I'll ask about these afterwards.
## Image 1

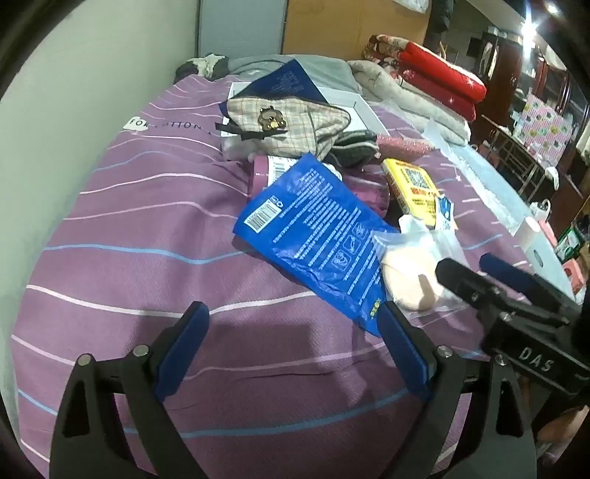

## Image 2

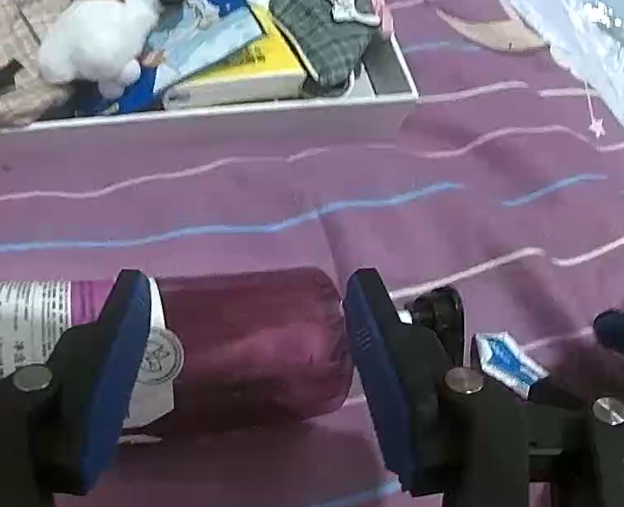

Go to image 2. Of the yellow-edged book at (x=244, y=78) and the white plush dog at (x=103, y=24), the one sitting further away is the yellow-edged book.
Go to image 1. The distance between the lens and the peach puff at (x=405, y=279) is 0.15 meters.
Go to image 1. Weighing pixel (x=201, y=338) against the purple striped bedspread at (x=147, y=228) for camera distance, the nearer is pixel (x=201, y=338).
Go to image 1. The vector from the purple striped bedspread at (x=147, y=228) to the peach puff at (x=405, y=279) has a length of 0.20 meters.
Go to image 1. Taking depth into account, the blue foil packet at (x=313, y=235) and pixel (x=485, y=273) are 0.19 meters apart.
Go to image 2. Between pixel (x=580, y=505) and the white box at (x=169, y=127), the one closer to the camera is pixel (x=580, y=505).
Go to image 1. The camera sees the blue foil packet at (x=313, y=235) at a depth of 0.16 meters.
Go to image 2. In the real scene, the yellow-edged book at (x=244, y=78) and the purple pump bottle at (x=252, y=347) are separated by 0.13 meters, point to point.
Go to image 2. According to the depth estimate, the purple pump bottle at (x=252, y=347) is 0.15 meters from the camera.
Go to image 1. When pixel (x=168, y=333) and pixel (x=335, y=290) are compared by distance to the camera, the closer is pixel (x=168, y=333).
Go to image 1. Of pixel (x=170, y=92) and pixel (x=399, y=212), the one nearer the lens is pixel (x=399, y=212).
